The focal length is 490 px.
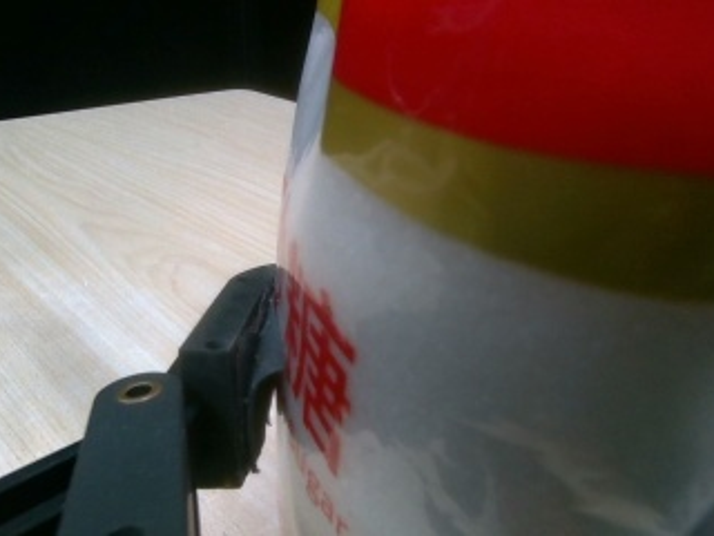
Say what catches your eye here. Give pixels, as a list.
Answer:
- bag (581,278)

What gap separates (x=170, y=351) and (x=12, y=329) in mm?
79

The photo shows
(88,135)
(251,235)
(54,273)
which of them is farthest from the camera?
(88,135)

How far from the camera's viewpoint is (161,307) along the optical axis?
0.24 m

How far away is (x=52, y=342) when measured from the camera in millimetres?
218

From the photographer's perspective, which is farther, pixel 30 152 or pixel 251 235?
pixel 30 152

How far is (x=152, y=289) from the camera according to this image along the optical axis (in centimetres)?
26.0

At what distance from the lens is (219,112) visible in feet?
1.91

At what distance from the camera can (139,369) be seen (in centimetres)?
20.5

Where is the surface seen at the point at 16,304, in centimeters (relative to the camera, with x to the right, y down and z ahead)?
(-17.1, 1.9, 24.3)

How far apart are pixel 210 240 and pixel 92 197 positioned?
0.378 feet

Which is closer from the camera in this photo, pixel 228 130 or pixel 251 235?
pixel 251 235

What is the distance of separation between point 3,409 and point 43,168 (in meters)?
0.28

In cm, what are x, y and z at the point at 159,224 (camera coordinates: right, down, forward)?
(-13.3, -2.9, 32.6)

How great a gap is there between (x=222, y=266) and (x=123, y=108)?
0.40 meters

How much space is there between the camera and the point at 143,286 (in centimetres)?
26.1

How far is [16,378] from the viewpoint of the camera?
19.8 cm

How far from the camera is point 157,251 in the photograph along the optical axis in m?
0.29
